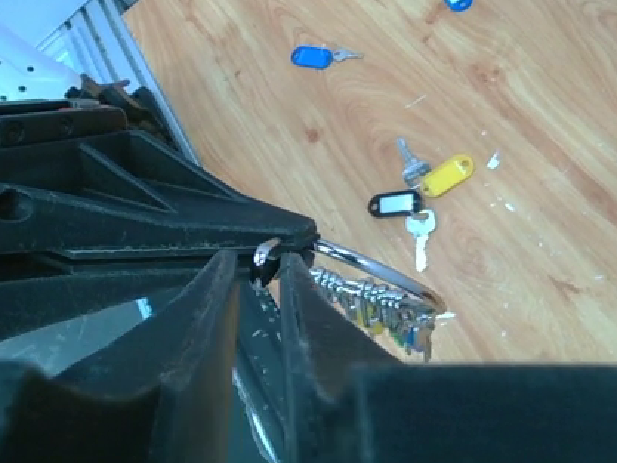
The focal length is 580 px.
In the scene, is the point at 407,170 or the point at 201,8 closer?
the point at 407,170

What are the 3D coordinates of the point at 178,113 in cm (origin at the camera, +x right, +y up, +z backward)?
(-15.0, 13.7, -65.1)

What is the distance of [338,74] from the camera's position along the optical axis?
1.886 ft

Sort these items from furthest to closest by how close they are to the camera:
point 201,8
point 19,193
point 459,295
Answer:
point 201,8
point 459,295
point 19,193

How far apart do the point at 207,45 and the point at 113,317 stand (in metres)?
0.33

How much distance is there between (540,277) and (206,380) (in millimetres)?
410

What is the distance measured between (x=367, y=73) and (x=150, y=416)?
543mm

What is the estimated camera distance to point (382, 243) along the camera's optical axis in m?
0.51

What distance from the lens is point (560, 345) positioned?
43.1 cm

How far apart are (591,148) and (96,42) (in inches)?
24.17

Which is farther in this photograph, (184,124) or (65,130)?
(184,124)

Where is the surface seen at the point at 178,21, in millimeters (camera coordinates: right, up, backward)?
(-162, 262, -695)

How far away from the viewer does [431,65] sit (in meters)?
0.54

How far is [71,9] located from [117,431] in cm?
86.6

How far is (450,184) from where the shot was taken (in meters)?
0.49

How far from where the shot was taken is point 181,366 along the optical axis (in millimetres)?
78

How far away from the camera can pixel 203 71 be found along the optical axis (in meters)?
0.65

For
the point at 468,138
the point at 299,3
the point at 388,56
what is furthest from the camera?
the point at 299,3

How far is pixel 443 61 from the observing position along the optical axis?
0.53 metres

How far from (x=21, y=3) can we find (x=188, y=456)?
83.4cm

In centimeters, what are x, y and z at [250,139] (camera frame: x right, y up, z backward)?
(-6.1, 9.6, -59.7)

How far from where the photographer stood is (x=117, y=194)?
6.94 inches

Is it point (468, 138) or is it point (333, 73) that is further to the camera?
point (333, 73)
